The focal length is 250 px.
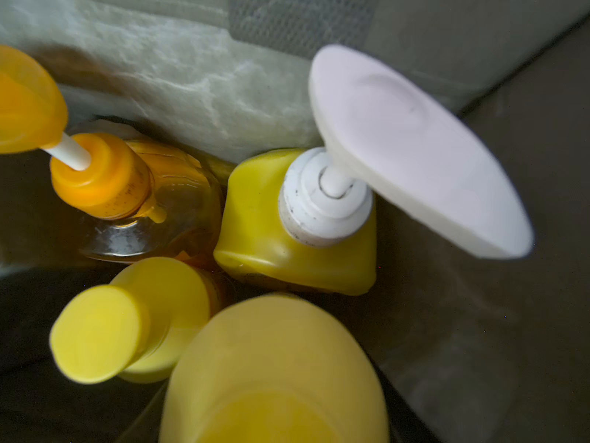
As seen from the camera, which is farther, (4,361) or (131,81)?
(4,361)

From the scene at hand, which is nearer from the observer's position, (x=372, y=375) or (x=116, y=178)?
(x=372, y=375)

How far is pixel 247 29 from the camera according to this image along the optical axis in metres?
0.072

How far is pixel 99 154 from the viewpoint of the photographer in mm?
100

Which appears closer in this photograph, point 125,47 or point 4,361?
point 125,47

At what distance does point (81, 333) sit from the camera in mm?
76

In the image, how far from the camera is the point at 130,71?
9.5cm

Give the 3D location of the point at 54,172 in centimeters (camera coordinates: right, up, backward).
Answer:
(-10.2, 1.9, -9.7)

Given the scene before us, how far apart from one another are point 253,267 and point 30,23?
0.387 feet

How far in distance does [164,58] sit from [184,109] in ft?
0.096

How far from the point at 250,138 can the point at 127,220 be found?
79 mm

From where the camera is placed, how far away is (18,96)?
0.215 feet

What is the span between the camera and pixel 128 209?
0.396 ft

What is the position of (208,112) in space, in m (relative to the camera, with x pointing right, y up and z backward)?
(-0.041, 0.048, -0.113)

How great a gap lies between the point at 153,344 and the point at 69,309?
0.029 meters

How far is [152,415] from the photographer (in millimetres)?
68

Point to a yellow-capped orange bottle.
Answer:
(273, 368)

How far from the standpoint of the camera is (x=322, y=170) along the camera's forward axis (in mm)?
85
